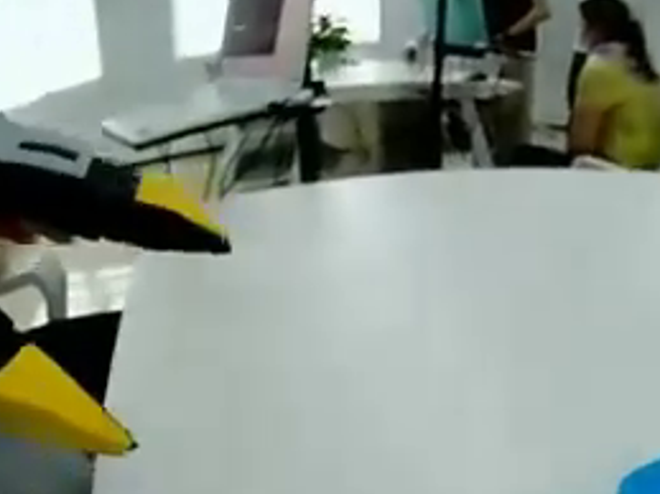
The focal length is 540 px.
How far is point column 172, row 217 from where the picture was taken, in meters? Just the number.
0.217
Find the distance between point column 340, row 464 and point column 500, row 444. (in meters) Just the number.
0.091
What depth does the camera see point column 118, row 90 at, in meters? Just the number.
4.199
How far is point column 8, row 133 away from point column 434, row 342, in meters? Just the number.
0.297
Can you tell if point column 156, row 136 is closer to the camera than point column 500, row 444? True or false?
False
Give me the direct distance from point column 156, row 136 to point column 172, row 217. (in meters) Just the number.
0.512
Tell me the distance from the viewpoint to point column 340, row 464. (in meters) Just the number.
0.269
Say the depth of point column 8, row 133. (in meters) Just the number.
0.192
